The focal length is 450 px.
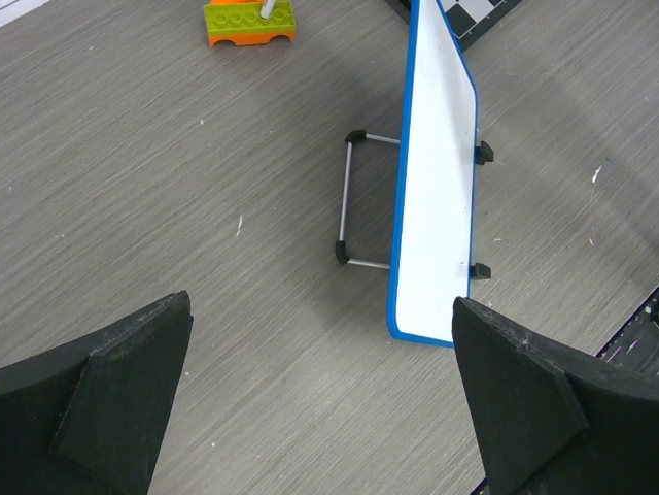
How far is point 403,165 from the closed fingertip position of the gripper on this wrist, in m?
0.194

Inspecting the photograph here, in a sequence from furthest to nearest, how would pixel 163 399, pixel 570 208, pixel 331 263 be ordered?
pixel 570 208, pixel 331 263, pixel 163 399

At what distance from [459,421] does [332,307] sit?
0.603 ft

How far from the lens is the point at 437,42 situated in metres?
0.389

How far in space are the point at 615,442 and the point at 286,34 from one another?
1.735 feet

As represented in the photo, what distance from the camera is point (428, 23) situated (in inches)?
14.54

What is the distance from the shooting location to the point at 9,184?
446mm

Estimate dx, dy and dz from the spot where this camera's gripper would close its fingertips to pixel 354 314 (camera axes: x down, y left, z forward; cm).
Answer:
(5.3, -3.0, 32.9)

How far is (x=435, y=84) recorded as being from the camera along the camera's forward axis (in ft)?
1.245

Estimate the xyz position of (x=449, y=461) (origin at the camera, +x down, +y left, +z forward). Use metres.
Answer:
(0.226, -0.127, 0.466)

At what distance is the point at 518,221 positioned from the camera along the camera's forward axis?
531mm

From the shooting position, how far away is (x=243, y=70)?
1.673 ft

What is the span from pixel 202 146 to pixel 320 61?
17.5cm

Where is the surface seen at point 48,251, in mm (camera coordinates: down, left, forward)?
(4, 280, 440)

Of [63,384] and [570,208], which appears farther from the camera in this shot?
[570,208]

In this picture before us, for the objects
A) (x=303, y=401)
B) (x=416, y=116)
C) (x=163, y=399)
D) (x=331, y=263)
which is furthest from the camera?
(x=331, y=263)

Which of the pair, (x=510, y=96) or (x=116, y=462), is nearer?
(x=116, y=462)

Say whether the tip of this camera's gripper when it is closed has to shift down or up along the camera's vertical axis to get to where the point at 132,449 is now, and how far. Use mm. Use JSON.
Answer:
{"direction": "down", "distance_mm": 29}

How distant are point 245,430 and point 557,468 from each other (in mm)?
404

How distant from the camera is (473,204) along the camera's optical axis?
503mm

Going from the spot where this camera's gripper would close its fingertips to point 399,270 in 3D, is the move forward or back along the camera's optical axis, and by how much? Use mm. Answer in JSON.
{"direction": "forward", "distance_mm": 153}

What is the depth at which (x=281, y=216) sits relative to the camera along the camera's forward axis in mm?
486

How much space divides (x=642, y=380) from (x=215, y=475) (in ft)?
1.420

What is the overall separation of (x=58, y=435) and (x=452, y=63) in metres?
0.451

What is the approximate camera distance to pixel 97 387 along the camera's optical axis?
89mm

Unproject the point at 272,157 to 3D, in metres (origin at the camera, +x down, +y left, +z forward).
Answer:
(-0.100, 0.063, 0.496)

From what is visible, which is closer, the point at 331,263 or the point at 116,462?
the point at 116,462
